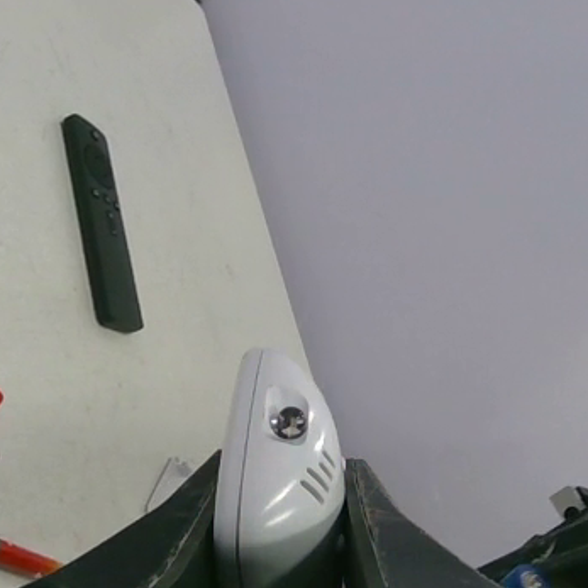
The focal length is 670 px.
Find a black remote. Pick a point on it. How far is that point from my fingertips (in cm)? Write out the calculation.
Where the fingertips would meet: at (291, 469), depth ~ 14.9 cm
Black remote: at (107, 258), depth ~ 43.0 cm
Ahead = object depth - fingertip depth = 43.0 - 14.9 = 28.1 cm
Right of the fingertips ~ -12.8 cm
Down from the fingertips ~ -10.4 cm
Straight-line distance = sqrt(ahead**2 + right**2 + down**2) = sqrt(28.1**2 + (-12.8)**2 + (-10.4)**2) = 32.6 cm
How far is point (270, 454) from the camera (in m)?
0.10
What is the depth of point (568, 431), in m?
0.80
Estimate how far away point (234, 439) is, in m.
0.11
